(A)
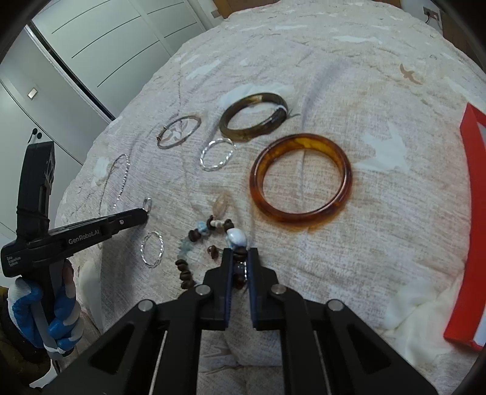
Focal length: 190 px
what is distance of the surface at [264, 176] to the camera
approx. 14.1 centimetres

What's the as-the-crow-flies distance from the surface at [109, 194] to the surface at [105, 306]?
approx. 18.0 centimetres

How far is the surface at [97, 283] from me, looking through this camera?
approx. 18.2 centimetres

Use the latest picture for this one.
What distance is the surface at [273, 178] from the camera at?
approx. 13.8 centimetres

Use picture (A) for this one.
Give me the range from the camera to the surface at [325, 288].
approx. 8.9 centimetres

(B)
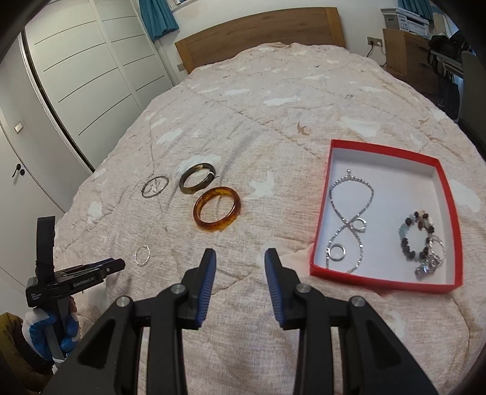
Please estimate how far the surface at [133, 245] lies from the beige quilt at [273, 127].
approx. 38.0 centimetres

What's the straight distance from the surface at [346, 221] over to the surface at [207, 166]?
approx. 26.7 centimetres

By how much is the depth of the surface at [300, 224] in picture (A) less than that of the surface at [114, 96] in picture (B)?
89.3 centimetres

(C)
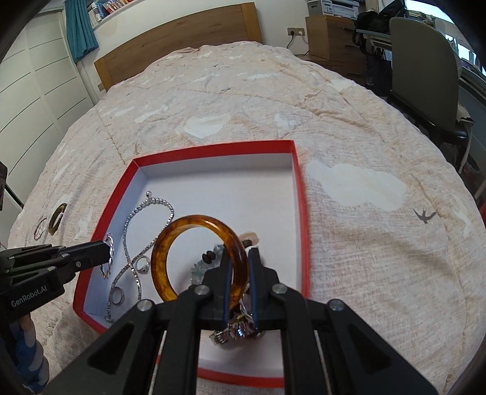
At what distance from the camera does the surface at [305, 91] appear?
approx. 33.2 centimetres

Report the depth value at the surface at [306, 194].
approx. 16.7 centimetres

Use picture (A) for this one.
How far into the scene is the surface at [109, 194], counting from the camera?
approx. 25.7 centimetres

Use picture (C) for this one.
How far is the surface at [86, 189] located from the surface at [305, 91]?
approx. 49.1 centimetres

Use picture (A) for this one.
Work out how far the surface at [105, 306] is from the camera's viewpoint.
approx. 15.9 centimetres

